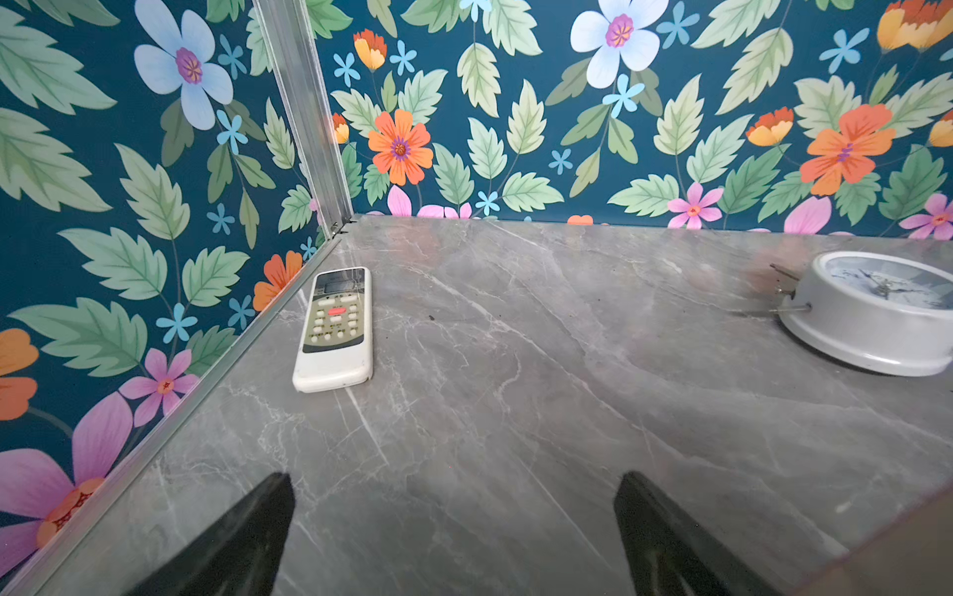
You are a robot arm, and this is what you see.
Does the remote span more than 3.9 inches in width? Write 1 for yes and 0 for no.
0
The remote: which way does the white alarm clock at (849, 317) have to move to get there, right or left?
left
